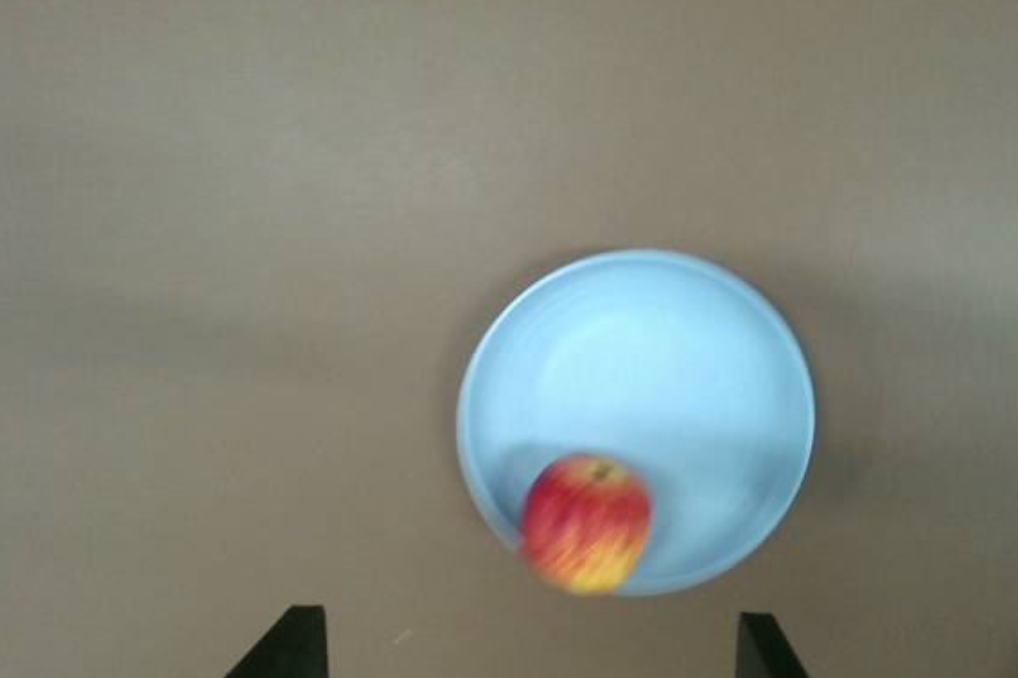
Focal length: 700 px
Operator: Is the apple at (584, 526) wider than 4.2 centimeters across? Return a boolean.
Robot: true
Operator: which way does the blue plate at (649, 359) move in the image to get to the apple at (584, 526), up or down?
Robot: down
